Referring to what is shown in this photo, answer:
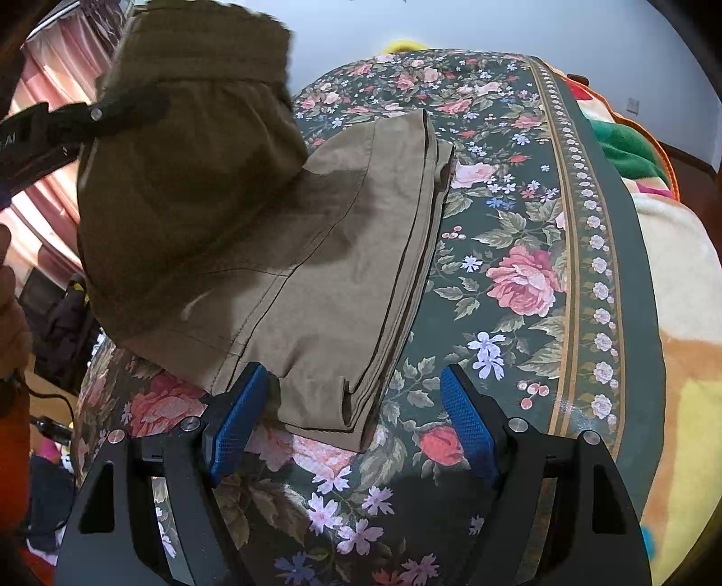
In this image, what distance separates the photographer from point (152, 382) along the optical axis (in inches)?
4.73

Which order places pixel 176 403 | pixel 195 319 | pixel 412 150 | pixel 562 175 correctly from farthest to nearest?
1. pixel 412 150
2. pixel 562 175
3. pixel 195 319
4. pixel 176 403

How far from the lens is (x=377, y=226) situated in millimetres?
187

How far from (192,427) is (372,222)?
0.165m

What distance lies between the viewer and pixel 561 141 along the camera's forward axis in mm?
202

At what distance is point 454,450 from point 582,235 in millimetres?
160

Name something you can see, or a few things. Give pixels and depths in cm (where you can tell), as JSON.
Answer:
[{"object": "khaki pants", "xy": [325, 271], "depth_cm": 16.2}, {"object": "colourful blanket", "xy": [668, 316]}, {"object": "floral bedspread", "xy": [519, 271], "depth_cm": 15.2}]

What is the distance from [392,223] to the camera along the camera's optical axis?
188 mm

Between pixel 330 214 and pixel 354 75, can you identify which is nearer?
pixel 330 214

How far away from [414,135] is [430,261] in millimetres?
161

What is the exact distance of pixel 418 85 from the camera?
471 millimetres

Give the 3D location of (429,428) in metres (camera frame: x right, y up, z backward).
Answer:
(0.032, -0.054, -0.104)

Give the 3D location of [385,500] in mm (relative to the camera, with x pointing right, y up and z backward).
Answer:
(12, -73, -81)

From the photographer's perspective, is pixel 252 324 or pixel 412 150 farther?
pixel 412 150

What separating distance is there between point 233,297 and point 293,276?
0.122 feet

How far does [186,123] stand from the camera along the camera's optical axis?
10.0 centimetres

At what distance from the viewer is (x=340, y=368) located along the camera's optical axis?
121 millimetres

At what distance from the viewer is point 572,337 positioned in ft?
0.355
